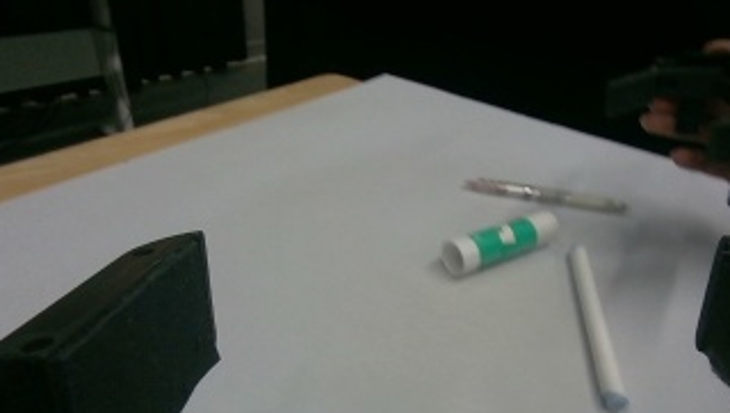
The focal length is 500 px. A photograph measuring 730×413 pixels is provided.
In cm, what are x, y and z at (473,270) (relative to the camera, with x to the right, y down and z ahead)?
(7.5, 4.4, 33.4)

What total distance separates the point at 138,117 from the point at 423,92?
1710 millimetres

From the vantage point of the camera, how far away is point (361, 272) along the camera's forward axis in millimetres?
335

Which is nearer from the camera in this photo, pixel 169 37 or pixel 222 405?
pixel 222 405

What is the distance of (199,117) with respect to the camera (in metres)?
0.594

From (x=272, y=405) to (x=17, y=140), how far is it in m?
1.986

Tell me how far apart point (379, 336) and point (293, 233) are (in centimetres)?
11.9

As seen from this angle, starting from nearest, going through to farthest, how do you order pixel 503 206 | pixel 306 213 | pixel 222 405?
pixel 222 405 → pixel 306 213 → pixel 503 206

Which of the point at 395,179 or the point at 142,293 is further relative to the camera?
the point at 395,179

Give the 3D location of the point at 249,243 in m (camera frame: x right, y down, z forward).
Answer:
(-0.080, 0.026, 0.356)

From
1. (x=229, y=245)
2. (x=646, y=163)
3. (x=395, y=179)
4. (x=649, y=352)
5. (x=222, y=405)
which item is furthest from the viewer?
(x=646, y=163)

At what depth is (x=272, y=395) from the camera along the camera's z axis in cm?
24.6

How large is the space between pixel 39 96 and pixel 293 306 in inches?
85.64

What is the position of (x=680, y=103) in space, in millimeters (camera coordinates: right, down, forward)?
(233, -76, 349)

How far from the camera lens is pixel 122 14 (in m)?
2.172

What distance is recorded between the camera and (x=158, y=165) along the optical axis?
1.460ft

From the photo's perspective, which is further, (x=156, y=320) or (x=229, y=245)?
(x=229, y=245)

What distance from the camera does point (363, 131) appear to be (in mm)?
548

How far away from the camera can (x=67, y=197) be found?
1.287 feet

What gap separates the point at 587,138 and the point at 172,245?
0.593 m

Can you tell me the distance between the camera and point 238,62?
107.74 inches

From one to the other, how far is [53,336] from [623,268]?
1.250 feet

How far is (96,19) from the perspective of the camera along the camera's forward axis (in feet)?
5.416
